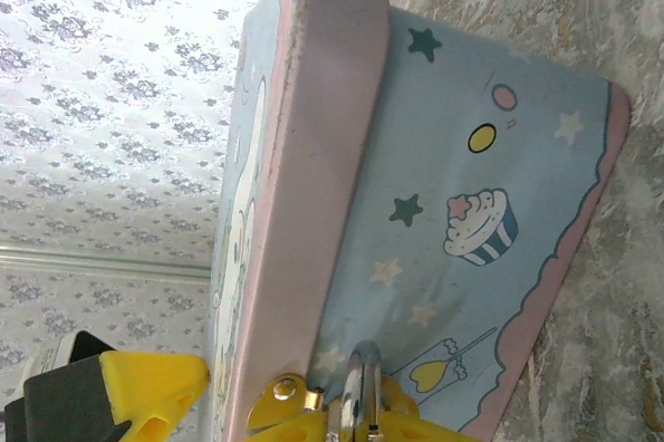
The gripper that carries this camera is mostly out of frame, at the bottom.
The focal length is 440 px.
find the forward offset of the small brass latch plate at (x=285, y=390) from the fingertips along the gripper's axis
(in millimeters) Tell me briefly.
Estimated 7 millimetres.

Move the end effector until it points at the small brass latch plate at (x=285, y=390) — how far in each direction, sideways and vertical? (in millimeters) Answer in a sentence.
The move is 16 millimetres to the left and 5 millimetres up.

